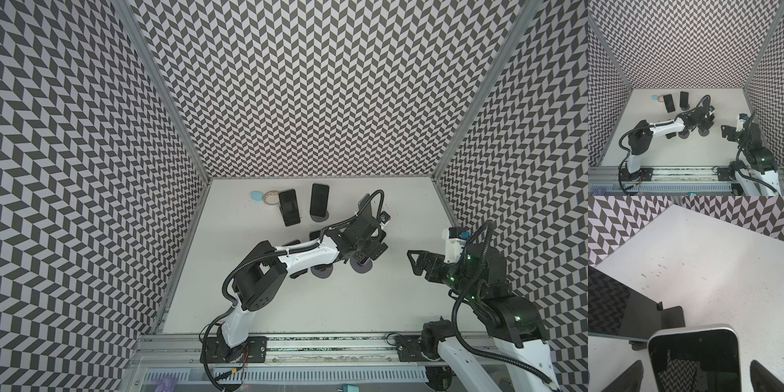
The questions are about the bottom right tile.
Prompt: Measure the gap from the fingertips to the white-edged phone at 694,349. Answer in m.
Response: 0.016

